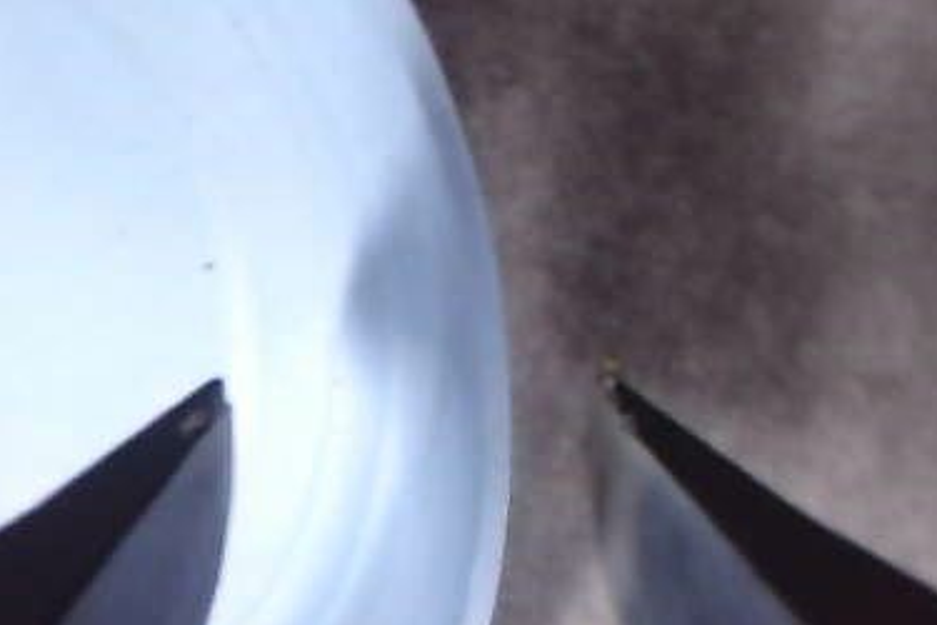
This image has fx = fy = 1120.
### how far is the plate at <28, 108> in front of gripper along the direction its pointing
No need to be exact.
4cm or so.

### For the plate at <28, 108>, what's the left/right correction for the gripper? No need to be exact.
5cm left or so.

